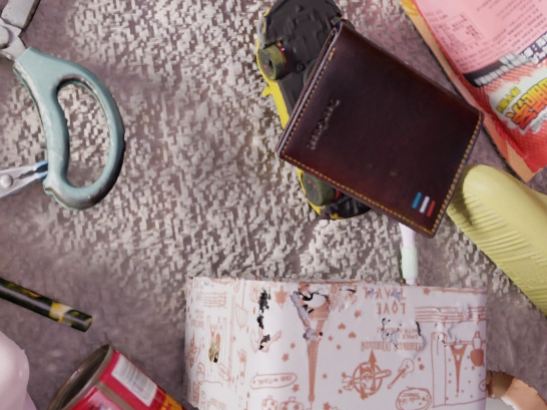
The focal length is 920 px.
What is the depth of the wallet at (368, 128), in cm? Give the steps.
Edges: (305, 84), (464, 166)
Actual span: about 11.6 cm
Apparent span = sqrt((464 - 305)^2 + (166 - 84)^2) = 179 px
Depth = focal length * actual span / apparent span = 920 * 11.6 / 179 = 59.6 cm
